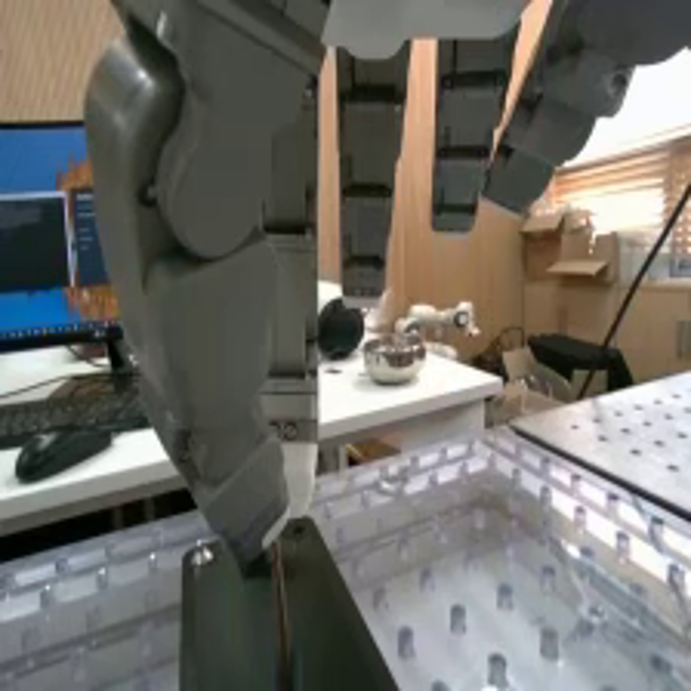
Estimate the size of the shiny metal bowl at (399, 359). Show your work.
Physical size ≈ 10.3 cm
Opposite edges: (365, 359), (424, 359)
Size in pixels = 424 - 365 = 59 px
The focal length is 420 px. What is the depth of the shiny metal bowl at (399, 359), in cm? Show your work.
Distance from the camera = focal length × physical size / size in pixels = 420 × 10.3 / 59 = 73.3 cm
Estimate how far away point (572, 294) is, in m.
2.908
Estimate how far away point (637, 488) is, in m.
0.255
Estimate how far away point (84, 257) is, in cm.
82.3
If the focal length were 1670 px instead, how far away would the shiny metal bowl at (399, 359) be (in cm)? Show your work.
Distance from the camera = focal length × physical size / size in pixels = 1670 × 10.3 / 59 = 291.5 cm
